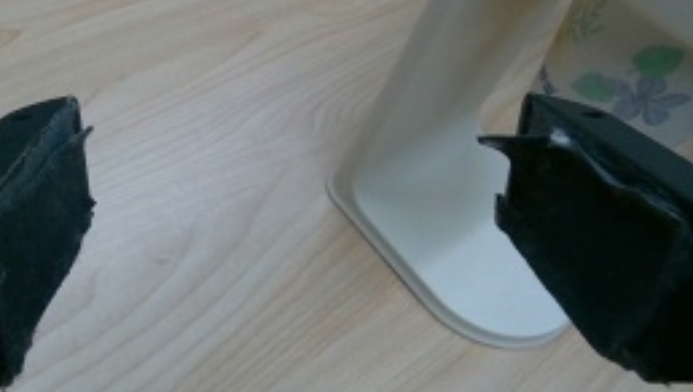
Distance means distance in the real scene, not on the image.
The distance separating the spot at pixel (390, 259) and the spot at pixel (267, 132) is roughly 4 inches.
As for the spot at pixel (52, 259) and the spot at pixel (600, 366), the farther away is the spot at pixel (600, 366).
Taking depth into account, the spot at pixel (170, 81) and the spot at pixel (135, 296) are 5 inches apart.
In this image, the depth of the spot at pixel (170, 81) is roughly 13 inches.
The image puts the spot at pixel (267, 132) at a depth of 13 inches.
